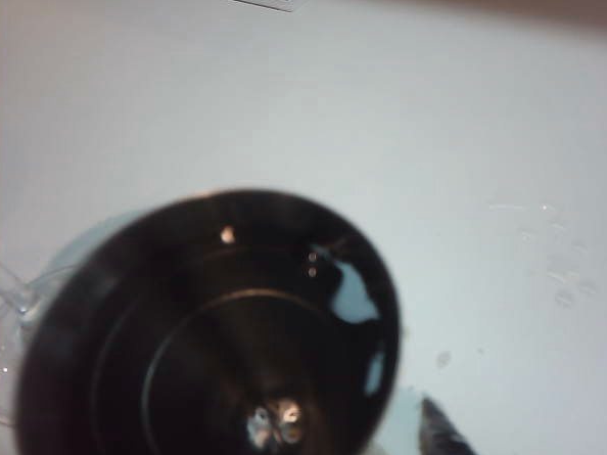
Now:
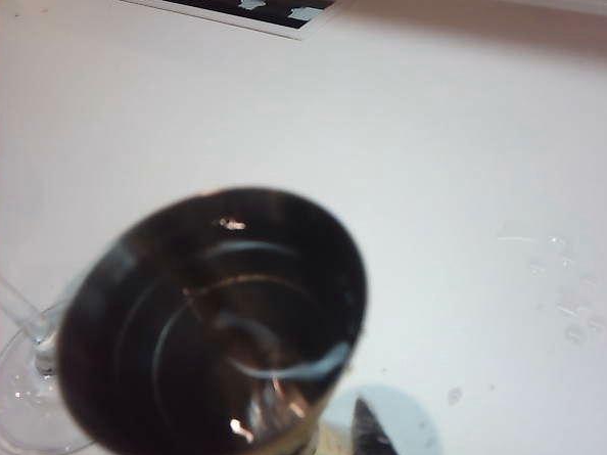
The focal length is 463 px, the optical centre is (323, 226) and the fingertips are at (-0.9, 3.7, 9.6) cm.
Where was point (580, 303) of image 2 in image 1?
[571, 268]
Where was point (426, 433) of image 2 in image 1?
[415, 396]
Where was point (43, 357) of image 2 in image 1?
[27, 328]
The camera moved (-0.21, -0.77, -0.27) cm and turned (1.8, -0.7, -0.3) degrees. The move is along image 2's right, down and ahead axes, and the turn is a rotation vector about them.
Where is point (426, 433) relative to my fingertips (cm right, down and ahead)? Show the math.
Match in image 1: (415, 396)
Lens distortion: small
Corrected for the turn = (415, 396) rotated by (-1.8, 0.7, 0.3) degrees = (421, 414)
Shift in y = 414 - 433 = -19 px
Pixels from centre = 414 - 226 = 188 px
Depth = (focal length * move down - pixels from centre * move ahead) / shift = (463 * (-0.77) - 188 * (-0.27)) / (-19) = (-356.51 - (-50.76)) / (-19) = -305.75 / (-19) = 16.1 cm
Right of the camera = (x - centre x) * depth / focal length = (426 - 323) * 16.1 / 463 = 3.6 cm
Down from the camera = (y - centre y) * depth / focal length = (433 - 226) * 16.1 / 463 = 7.2 cm
From the fingertips = (right, down, depth) - fingertips = (3.6, 7.2, 16.1) - (-0.9, 3.7, 9.6) = (4.5, 3.5, 6.5) cm
Between the fingers? no
